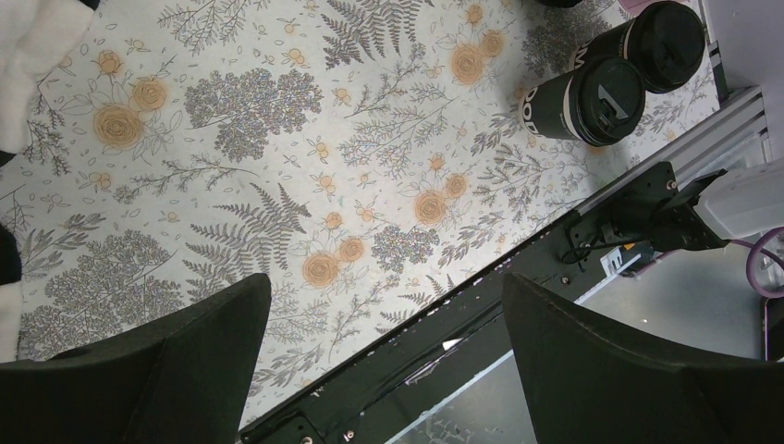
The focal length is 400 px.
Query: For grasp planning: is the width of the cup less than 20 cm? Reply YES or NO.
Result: YES
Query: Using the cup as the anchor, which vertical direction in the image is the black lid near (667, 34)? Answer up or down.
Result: up
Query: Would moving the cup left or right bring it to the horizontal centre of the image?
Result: left
